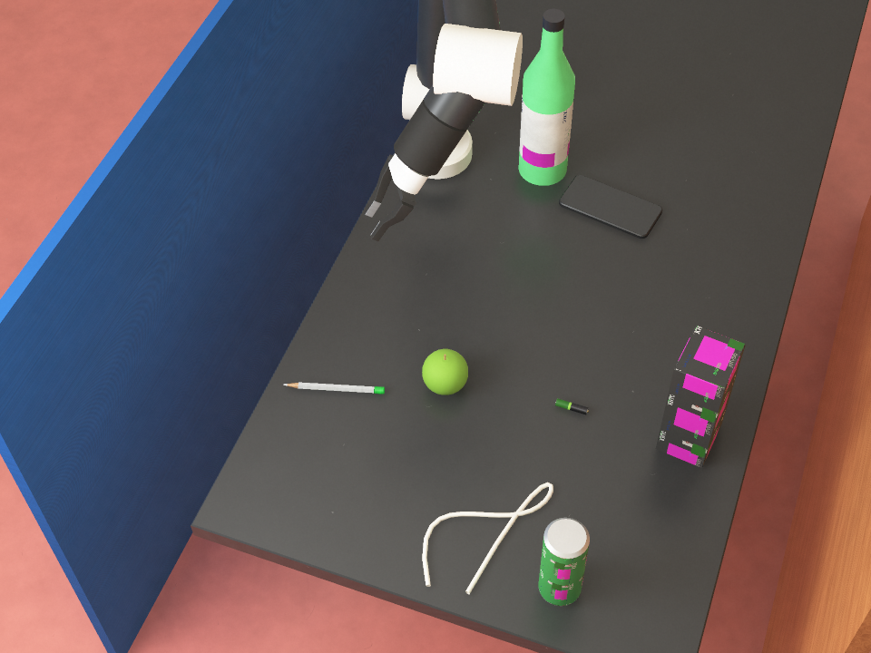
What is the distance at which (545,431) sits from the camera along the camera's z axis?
1728 millimetres

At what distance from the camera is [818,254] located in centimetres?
272.8

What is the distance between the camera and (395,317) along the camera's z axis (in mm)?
1849

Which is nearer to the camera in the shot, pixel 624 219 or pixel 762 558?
pixel 624 219

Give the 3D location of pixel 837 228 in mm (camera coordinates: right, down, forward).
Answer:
(868, -212, 2772)

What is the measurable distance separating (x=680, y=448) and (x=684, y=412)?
0.269 ft

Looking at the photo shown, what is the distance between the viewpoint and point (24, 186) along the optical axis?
288.2 cm

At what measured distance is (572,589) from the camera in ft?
5.04

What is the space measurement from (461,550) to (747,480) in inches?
37.37

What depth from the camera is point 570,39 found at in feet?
7.25

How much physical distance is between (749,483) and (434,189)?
0.87m

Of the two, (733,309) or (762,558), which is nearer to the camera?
(733,309)

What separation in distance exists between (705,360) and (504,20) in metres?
0.91

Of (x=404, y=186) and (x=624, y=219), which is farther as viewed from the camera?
(x=624, y=219)

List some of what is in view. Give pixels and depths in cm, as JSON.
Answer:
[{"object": "battery", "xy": [572, 406], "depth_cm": 174.0}, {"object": "bottle", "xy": [547, 107], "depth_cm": 187.1}]

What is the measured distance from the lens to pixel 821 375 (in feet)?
8.33

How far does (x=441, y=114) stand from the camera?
1.49 metres

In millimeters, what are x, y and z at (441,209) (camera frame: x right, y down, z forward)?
(9, -181, 1975)
